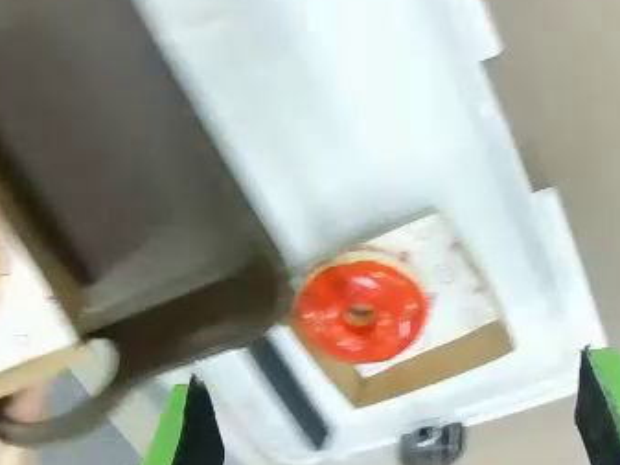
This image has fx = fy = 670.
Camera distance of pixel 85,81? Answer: 23.0cm.
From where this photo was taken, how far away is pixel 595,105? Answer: 40.5cm.
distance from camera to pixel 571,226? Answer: 45.0cm.
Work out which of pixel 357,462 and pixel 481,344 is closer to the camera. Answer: Pixel 481,344.
